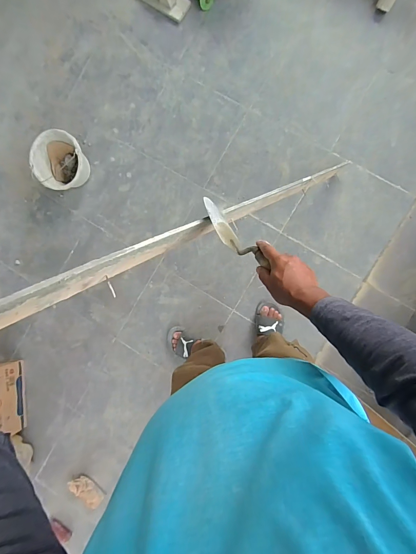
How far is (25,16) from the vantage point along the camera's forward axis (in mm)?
1545

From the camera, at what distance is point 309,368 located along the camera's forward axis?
1.557 feet

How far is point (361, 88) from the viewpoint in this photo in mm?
1259

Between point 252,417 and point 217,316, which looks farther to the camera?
point 217,316

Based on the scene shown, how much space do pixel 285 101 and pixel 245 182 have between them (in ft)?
1.299

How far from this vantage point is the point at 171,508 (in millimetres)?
225

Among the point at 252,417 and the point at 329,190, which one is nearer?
the point at 252,417

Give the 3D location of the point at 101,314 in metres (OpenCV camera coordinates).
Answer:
(-0.503, 0.177, 1.477)

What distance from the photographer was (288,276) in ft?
1.665

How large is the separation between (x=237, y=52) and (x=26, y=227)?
130.8 cm

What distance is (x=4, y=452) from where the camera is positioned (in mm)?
366

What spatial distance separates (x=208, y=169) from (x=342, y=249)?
0.704 meters

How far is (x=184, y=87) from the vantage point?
1.401 meters

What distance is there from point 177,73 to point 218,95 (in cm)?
22.3

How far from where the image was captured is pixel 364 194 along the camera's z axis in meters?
1.262

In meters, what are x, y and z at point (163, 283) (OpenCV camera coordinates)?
(-0.204, 0.030, 1.424)

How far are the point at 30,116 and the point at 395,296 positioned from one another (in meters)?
1.911

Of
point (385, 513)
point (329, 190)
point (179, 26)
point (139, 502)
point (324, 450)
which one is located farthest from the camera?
point (179, 26)

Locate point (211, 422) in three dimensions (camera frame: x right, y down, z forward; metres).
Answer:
(0.004, 0.143, 0.297)

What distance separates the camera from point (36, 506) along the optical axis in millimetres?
353

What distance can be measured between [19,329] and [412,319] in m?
1.835

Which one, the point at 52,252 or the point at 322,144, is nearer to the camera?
the point at 322,144

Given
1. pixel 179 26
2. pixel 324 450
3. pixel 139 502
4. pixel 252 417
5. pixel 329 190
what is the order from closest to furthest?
pixel 324 450 < pixel 139 502 < pixel 252 417 < pixel 329 190 < pixel 179 26
